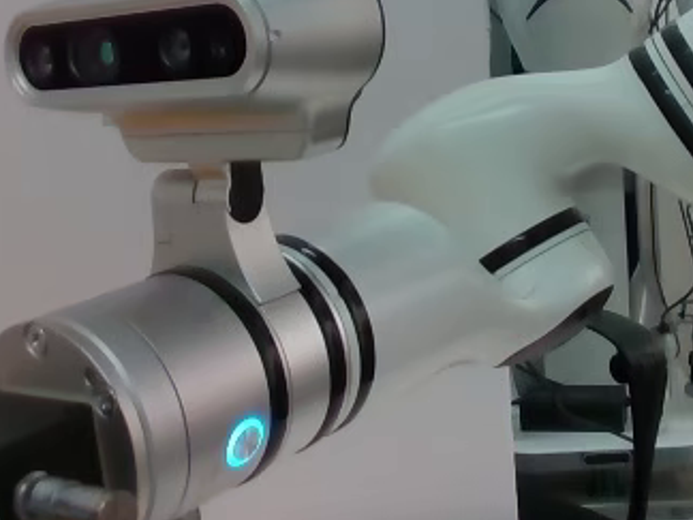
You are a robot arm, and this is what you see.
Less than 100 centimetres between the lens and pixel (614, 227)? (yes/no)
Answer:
No.
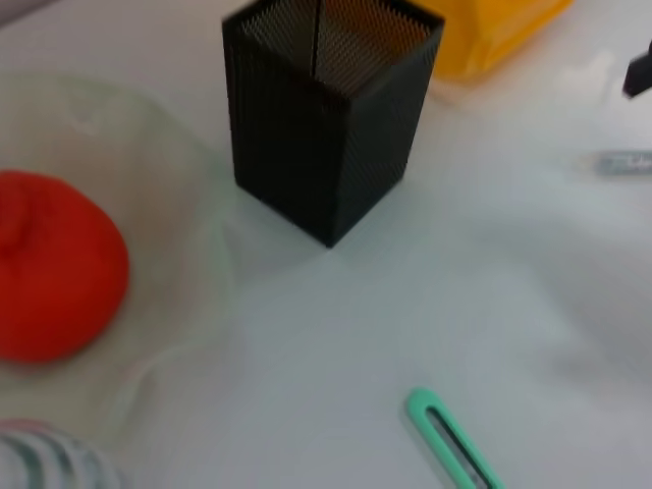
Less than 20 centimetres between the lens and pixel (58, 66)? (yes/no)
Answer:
No.
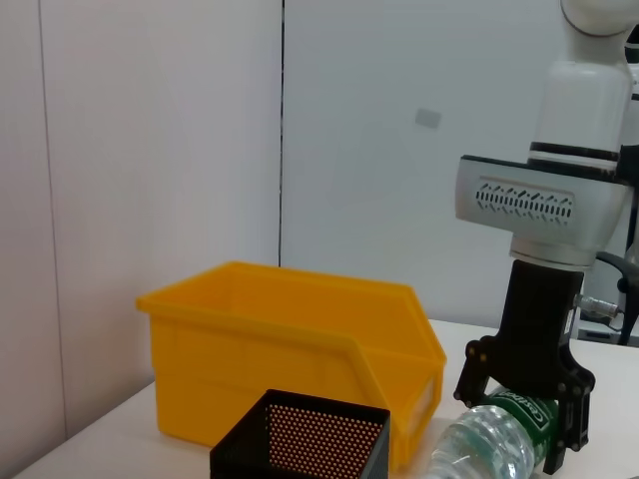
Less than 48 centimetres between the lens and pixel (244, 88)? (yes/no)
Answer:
No.
